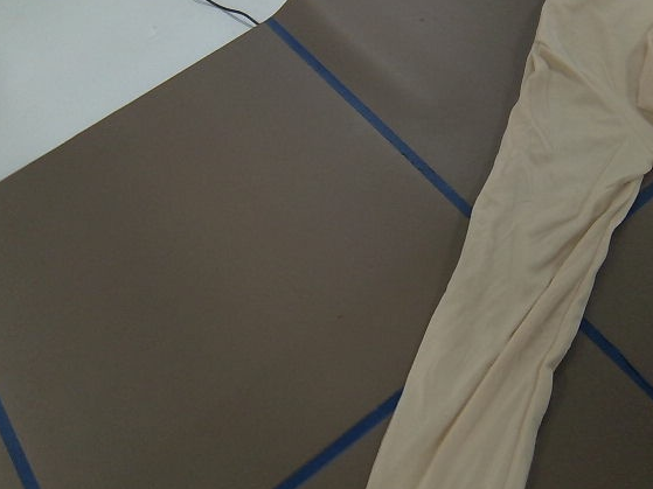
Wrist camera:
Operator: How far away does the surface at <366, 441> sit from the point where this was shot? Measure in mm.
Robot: 398 mm
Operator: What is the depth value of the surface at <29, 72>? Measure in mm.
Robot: 751 mm
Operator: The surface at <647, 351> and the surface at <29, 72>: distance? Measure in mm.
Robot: 797 mm
